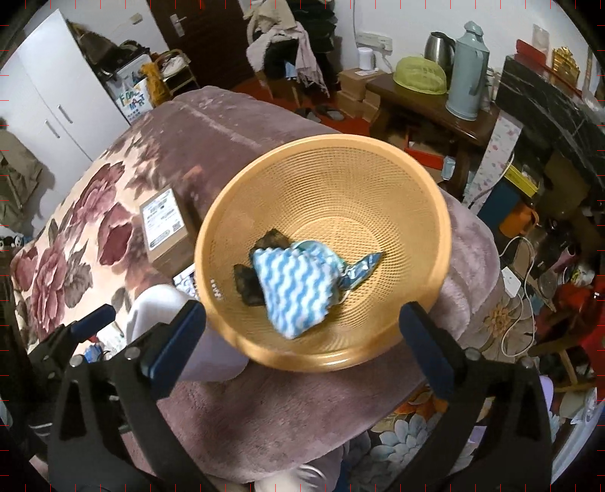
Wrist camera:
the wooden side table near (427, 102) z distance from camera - 65 cm.
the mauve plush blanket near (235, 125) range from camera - 55 cm.
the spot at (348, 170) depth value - 30 cm.
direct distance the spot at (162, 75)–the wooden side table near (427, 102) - 169 cm.
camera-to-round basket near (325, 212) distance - 35 cm.
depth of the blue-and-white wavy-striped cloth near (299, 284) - 23 cm.
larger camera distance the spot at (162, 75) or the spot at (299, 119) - The spot at (162, 75).
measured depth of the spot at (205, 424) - 23 cm.
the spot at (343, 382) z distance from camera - 23 cm.
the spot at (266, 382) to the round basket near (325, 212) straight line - 25 cm.
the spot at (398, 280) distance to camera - 25 cm.
